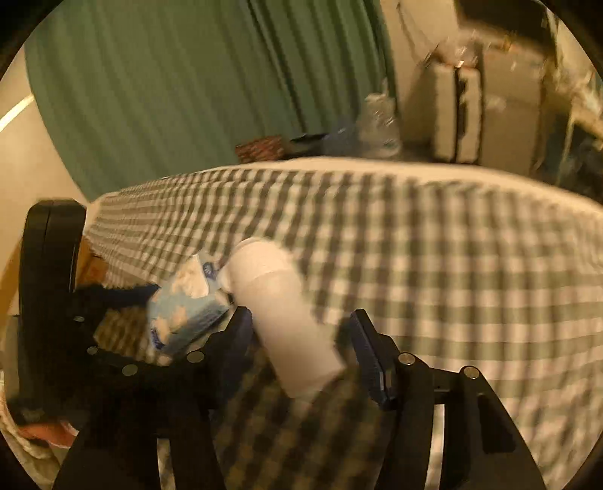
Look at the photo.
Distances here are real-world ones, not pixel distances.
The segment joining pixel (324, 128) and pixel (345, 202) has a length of 1.787 m.
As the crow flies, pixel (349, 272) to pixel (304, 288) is 0.027 m.
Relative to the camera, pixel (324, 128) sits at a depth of 1.656 m.
